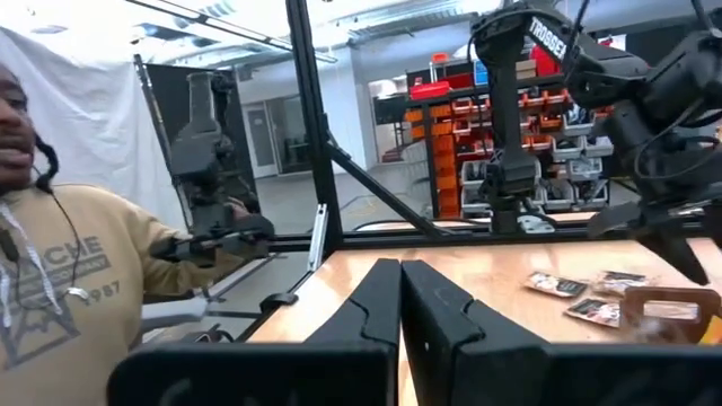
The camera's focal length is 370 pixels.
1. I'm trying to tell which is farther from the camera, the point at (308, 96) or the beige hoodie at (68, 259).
point at (308, 96)
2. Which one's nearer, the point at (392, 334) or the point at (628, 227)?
point at (392, 334)
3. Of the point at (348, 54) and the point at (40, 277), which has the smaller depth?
point at (40, 277)
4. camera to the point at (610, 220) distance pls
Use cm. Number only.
38
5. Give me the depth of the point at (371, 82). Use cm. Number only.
467
